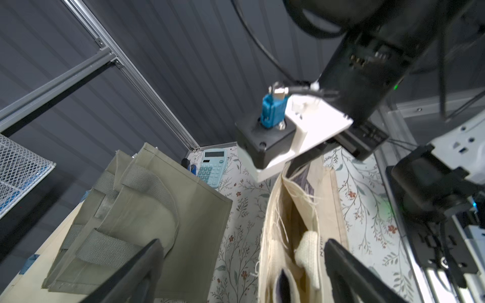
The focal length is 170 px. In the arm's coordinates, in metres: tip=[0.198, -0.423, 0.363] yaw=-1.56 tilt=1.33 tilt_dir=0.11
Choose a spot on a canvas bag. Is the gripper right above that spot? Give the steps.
Canvas bag: at (184, 212)
Going straight down, the gripper lands at: (262, 267)
Gap right in the picture: about -0.225 m
Gap up in the picture: about 0.168 m
Picture right, in the arm's axes = (cos(yaw), sin(yaw)) = (cos(-1.56), sin(-1.56)) = (0.011, -1.000)
Picture up, in the arm's axes = (-sin(yaw), cos(yaw)) = (1.000, 0.011)
Move = gap right * picture right + gap up * picture up = -0.225 * (0.011, -1.000) + 0.168 * (1.000, 0.011) = (0.166, 0.227) m
Goal = tip + move = (0.198, -0.423) + (0.166, 0.227) = (0.364, -0.196) m
Length of the move = sqrt(0.166^2 + 0.227^2) = 0.281 m
Lined up (within 0.02 m)? 0.281 >= 0.02, so no
